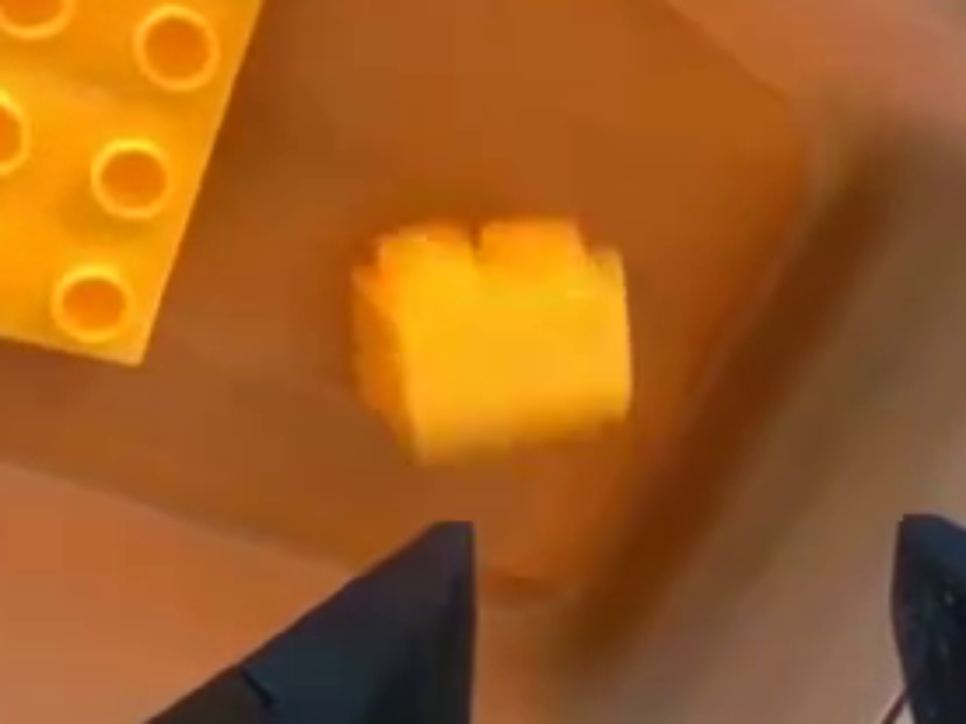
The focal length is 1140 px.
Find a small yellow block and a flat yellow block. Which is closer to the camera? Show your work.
Small yellow block: at (491, 341), depth ≈ 15.6 cm
Flat yellow block: at (78, 99), depth ≈ 12.8 cm
Depths: 12.8 < 15.6
Closer: flat yellow block
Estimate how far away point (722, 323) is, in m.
0.21
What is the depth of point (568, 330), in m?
0.16
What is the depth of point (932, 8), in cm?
13.3
